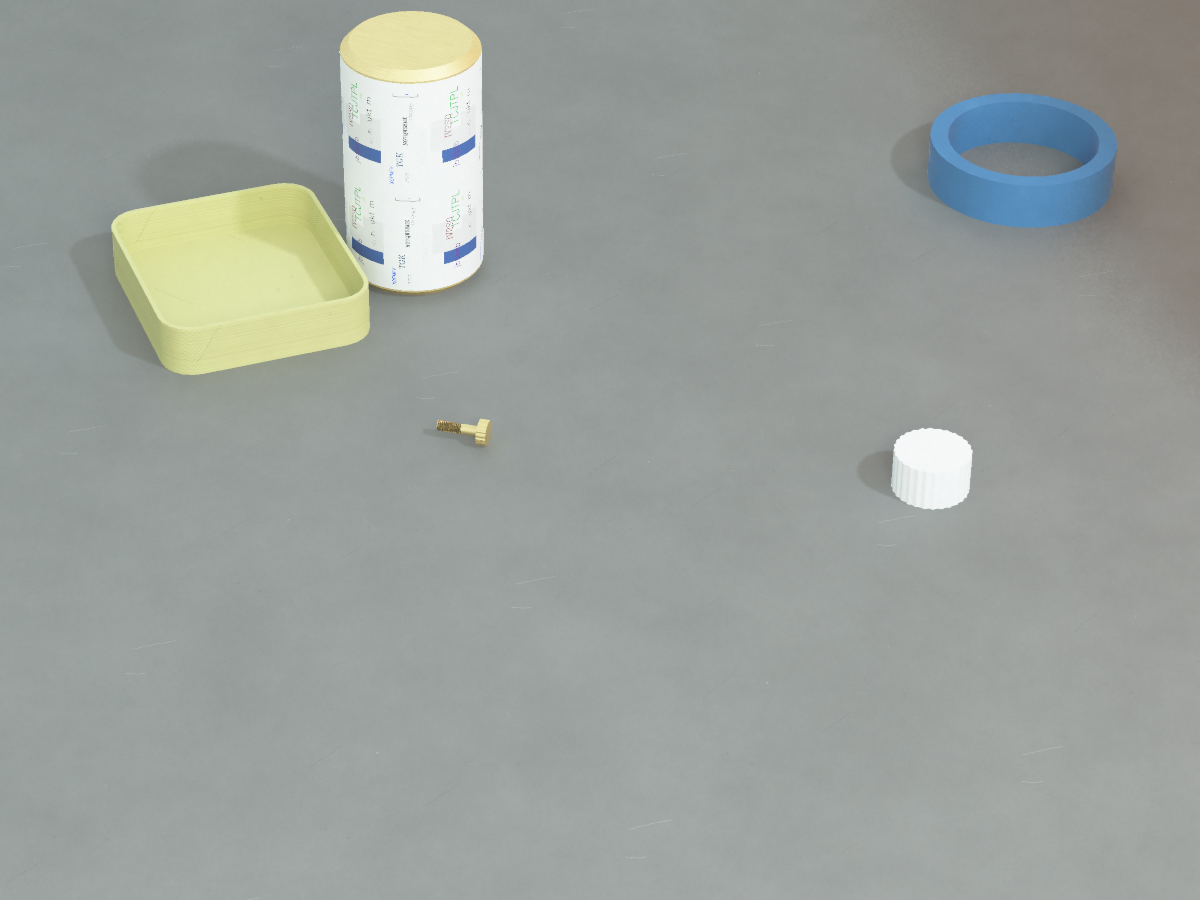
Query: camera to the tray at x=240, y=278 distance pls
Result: 167 cm.
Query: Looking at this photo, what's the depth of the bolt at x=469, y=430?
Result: 156 cm from the camera.
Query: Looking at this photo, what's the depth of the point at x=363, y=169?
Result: Estimated at 164 cm.
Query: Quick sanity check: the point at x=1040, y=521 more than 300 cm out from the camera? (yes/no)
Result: no
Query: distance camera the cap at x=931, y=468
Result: The cap at x=931, y=468 sits about 152 cm away.
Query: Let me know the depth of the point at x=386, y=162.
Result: Close to 163 cm.
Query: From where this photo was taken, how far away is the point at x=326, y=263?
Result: Roughly 169 cm from the viewpoint.
